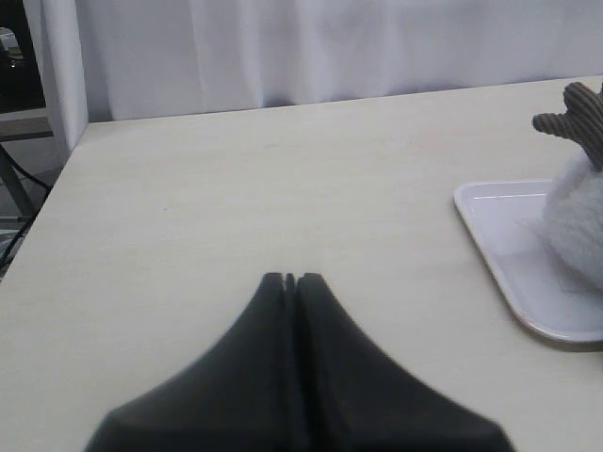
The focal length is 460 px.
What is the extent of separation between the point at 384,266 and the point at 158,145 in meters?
0.36

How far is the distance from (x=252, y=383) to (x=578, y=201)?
1.069ft

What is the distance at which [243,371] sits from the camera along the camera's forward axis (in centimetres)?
7.1

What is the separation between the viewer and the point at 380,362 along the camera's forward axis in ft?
0.26

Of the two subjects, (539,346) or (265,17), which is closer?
(539,346)

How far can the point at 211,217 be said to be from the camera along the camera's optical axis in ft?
1.53

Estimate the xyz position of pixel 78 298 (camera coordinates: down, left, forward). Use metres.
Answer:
(0.078, 0.183, 0.388)

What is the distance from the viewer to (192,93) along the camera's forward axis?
665mm

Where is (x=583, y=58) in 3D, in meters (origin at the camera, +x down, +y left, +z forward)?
(-0.215, -0.417, 0.689)

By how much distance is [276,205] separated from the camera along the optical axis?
476 millimetres

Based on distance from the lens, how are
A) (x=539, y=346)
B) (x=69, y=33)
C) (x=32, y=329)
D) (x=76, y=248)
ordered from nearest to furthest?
(x=539, y=346)
(x=32, y=329)
(x=76, y=248)
(x=69, y=33)

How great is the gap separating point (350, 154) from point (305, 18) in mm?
206

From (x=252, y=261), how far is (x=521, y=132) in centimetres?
38.0

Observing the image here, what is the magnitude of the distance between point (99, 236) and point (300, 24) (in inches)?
14.83

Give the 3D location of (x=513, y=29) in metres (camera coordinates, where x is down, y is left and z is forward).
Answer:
(-0.246, -0.299, 0.657)

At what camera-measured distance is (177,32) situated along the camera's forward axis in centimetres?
61.5

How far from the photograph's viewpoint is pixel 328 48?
2.127 feet

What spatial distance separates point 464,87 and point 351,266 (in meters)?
0.43

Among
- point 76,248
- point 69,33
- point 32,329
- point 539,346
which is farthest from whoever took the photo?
point 69,33

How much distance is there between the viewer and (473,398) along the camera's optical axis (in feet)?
0.93

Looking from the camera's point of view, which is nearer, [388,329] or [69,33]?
[388,329]

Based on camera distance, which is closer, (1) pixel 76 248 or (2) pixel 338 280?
(2) pixel 338 280

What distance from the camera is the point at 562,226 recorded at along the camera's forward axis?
337 mm
